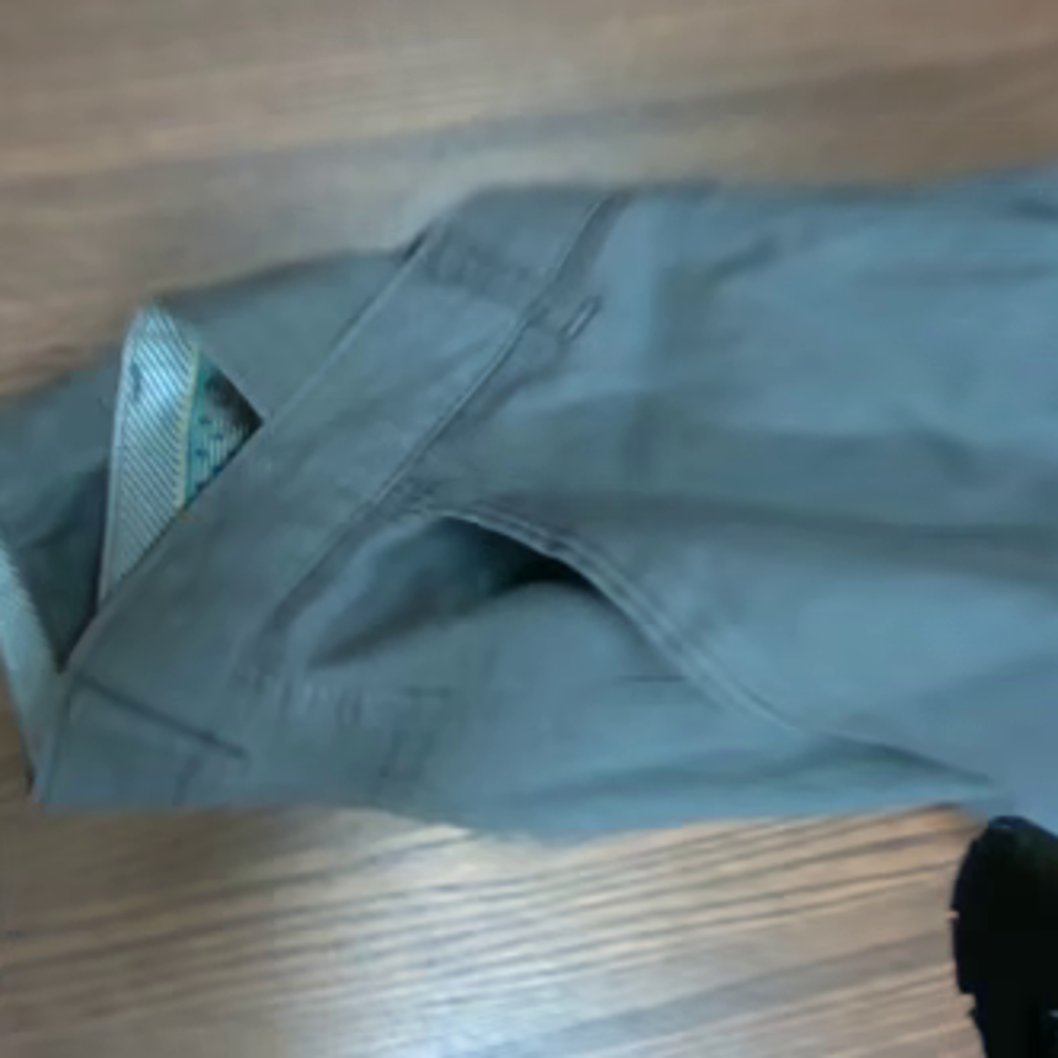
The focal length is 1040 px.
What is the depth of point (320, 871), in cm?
31.3
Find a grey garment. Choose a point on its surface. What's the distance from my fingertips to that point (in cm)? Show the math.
Where the fingertips would meet: at (472, 853), depth ≈ 9.5 cm
Grey garment: at (766, 501), depth ≈ 31.7 cm
Forward = object depth − fingertip depth = 31.7 − 9.5 = 22.2 cm
Right of the fingertips ≈ 8.8 cm
Down from the fingertips ≈ -2.9 cm
Straight-line distance = √(forward² + right² + down²) = √(22.2² + 8.8² + (-2.9)²) = 24.1 cm
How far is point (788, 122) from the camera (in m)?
0.335
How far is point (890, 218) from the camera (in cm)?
33.1
